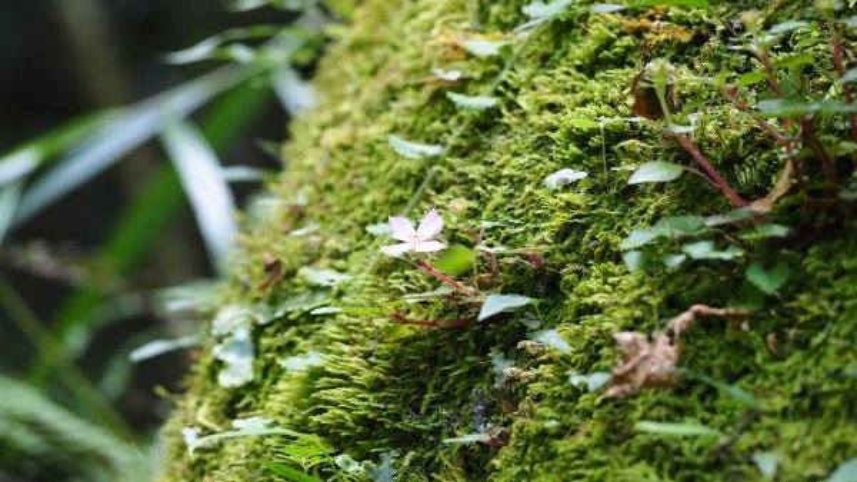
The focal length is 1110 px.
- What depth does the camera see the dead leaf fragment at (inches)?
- about 12.3 inches
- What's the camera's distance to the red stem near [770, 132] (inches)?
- about 13.0 inches
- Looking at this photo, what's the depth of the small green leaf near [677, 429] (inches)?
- about 11.4 inches
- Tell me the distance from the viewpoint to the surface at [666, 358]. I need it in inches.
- about 12.3 inches
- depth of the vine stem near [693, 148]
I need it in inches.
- about 13.4 inches
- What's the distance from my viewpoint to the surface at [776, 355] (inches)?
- about 12.0 inches
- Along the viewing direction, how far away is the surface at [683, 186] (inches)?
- about 13.7 inches
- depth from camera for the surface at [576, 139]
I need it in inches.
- about 15.3 inches
